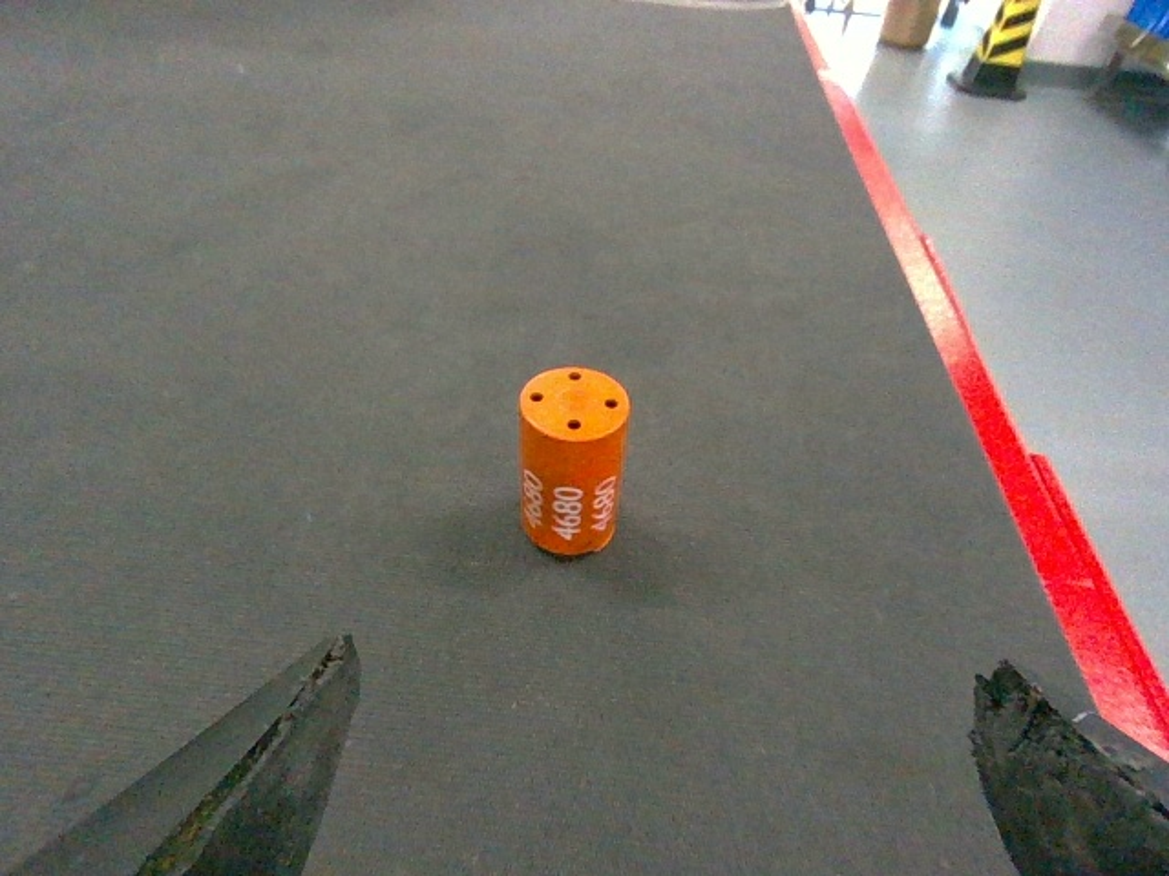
The real-world length of the orange cap comes to approximately 8.5 cm.
The breadth of the orange cap is about 4.2 cm.
The direct distance between the red border strip seen at <1126, 685> and the orange cap seen at <574, 409> works out to 26.4 cm.
